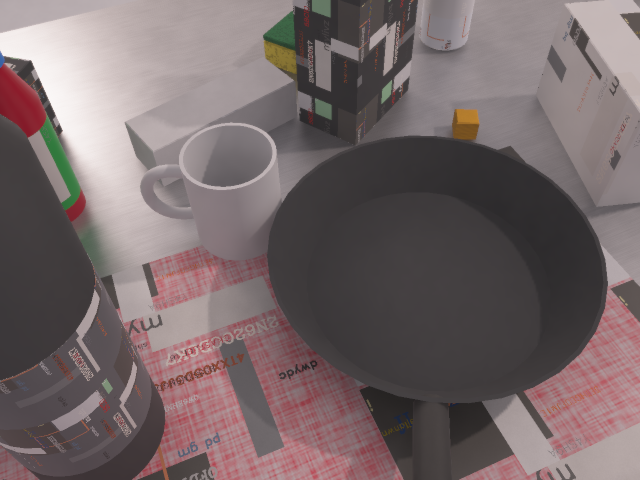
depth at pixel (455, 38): 656 mm
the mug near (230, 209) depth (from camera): 446 mm
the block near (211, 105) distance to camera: 553 mm
